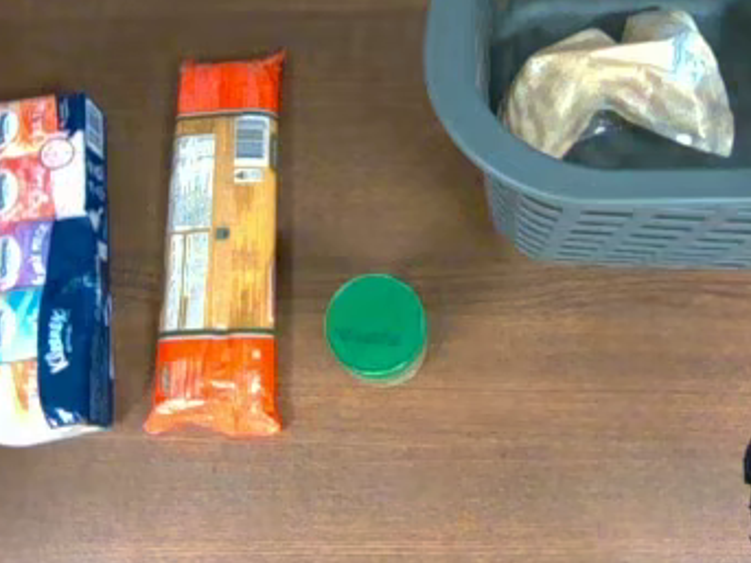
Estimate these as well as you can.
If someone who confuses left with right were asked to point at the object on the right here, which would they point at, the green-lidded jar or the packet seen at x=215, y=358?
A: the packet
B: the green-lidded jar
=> A
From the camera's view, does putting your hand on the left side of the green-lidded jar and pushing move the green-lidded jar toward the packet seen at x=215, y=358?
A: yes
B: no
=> B
